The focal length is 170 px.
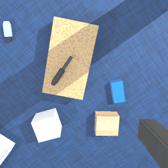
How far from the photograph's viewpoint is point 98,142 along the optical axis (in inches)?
16.73

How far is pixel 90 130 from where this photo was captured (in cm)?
41.6

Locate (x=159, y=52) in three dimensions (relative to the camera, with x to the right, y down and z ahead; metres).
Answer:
(0.160, -0.068, 0.375)

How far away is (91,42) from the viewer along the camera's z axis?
0.316 metres

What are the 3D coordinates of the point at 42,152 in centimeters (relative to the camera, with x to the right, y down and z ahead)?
(-10.4, 17.2, 42.6)

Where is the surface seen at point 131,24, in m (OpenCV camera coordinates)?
(0.097, -0.121, 0.358)

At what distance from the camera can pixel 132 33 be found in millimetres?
363

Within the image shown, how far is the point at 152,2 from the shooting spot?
349 millimetres

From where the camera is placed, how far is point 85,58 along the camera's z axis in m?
0.323

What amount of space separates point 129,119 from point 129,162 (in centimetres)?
12.3

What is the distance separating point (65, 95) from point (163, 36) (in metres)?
0.239

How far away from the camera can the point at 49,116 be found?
0.358 m

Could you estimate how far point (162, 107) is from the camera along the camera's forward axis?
0.408 m

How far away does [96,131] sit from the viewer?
384 millimetres

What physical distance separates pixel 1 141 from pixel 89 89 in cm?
23.9
